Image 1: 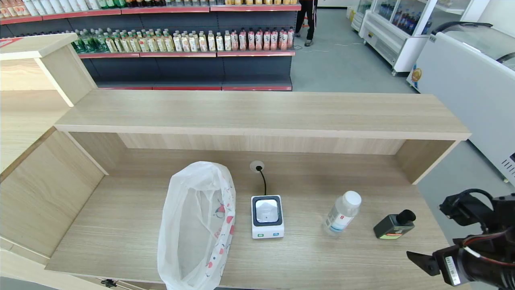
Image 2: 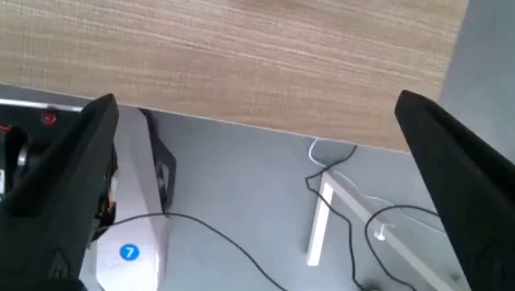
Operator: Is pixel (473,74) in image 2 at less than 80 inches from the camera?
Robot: Yes
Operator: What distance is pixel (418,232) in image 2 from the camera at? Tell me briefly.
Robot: Estimated at 54.6 inches.
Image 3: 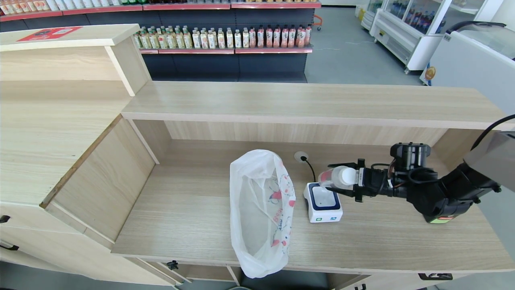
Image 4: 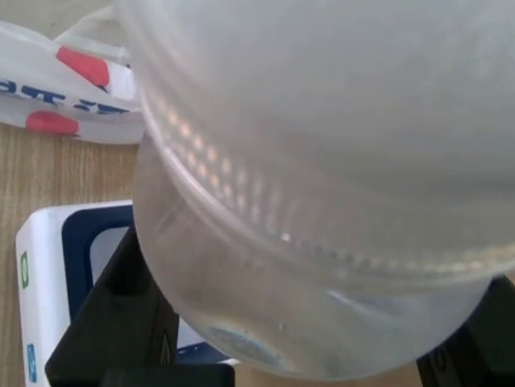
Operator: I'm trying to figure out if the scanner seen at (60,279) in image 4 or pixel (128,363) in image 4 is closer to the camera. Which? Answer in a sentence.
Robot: Pixel (128,363) in image 4 is the nearer one.
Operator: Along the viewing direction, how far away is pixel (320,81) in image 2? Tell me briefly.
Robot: 13.6 inches, roughly.
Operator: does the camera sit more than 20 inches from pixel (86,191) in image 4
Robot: No
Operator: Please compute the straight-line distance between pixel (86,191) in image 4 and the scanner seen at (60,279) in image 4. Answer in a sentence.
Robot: That's roughly 3.5 inches.
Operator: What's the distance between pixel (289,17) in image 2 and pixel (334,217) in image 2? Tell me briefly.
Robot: Straight line: 40.9 inches.
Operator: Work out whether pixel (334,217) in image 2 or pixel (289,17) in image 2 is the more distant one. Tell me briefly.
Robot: Pixel (334,217) in image 2, I'd say.
